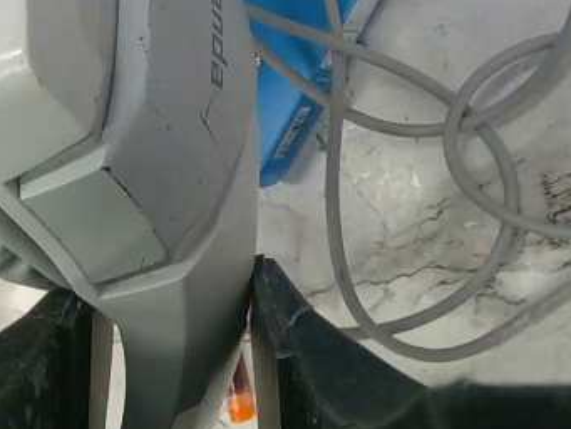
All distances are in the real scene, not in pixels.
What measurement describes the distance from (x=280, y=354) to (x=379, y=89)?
0.15m

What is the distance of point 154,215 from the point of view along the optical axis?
0.10 metres

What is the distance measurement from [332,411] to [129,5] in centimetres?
6.4

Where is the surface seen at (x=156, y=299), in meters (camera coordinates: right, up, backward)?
(-0.021, -0.014, -0.106)

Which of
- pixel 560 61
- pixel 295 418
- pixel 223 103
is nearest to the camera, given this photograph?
pixel 295 418

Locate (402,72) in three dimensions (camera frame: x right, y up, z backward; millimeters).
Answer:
(37, 45, -212)

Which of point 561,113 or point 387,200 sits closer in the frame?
point 561,113

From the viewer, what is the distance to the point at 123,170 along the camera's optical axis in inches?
3.54

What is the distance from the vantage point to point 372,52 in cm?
21.4

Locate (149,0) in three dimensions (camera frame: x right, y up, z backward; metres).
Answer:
(-0.020, 0.032, -0.095)

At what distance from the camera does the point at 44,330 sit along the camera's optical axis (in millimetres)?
96

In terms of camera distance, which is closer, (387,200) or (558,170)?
(558,170)

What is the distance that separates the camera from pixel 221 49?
0.11 metres

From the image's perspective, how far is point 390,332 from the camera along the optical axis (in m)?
0.23

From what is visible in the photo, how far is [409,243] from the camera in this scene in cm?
22.2

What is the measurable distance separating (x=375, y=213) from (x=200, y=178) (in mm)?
128

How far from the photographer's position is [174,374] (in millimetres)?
118

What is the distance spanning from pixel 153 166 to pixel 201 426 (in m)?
0.07

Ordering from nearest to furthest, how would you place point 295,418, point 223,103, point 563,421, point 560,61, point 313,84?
point 563,421, point 295,418, point 223,103, point 560,61, point 313,84

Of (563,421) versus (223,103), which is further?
(223,103)

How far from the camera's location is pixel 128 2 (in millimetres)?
94

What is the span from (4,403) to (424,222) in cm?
16.8

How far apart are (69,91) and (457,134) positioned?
151 mm
